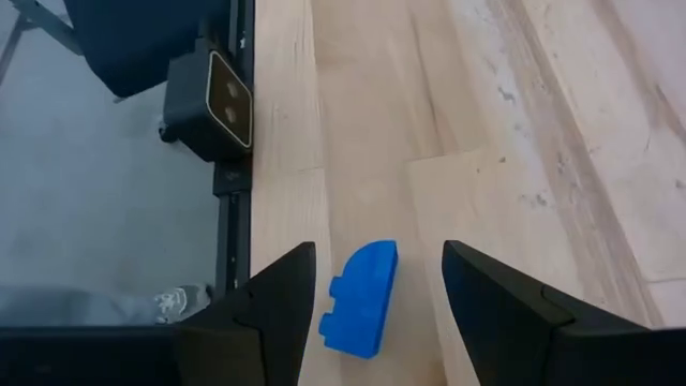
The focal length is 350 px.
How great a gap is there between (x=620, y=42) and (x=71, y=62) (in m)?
2.071

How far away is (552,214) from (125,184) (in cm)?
143.3

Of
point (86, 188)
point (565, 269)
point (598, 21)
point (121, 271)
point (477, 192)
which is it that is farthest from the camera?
point (86, 188)

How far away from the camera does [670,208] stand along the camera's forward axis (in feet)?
0.534

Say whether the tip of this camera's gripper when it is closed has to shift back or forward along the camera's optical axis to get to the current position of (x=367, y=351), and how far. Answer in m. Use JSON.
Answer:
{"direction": "forward", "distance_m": 0.034}

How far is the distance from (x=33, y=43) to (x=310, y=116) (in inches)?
87.85

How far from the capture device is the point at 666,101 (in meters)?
0.183

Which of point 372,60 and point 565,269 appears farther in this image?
point 372,60

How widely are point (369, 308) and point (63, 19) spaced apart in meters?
1.089

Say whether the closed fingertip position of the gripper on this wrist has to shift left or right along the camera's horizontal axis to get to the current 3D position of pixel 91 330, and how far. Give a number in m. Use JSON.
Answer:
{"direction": "left", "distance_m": 0.036}

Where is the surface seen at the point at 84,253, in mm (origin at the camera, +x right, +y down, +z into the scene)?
(-907, 204, 1194)

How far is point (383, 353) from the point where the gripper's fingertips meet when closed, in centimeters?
7.7

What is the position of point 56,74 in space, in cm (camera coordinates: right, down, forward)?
(-133.2, -55.5, 158.4)

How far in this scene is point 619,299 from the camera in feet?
0.502

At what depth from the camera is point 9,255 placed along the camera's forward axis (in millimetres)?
1246

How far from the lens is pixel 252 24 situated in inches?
10.33

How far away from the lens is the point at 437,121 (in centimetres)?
20.3

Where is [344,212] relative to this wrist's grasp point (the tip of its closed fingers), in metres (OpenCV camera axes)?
(-0.011, -0.009, 0.083)

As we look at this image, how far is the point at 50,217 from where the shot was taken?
4.195 ft

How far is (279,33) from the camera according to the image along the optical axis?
253mm

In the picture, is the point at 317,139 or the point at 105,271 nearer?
the point at 317,139

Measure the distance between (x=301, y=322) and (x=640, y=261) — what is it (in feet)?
0.534

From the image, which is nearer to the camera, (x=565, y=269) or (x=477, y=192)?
(x=565, y=269)

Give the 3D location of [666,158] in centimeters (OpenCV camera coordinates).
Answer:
(16.1, -1.8, 17.2)

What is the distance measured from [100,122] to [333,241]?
1619 mm

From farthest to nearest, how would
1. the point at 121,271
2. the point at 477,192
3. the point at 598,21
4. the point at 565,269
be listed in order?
the point at 121,271 → the point at 598,21 → the point at 477,192 → the point at 565,269

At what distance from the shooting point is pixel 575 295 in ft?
0.514
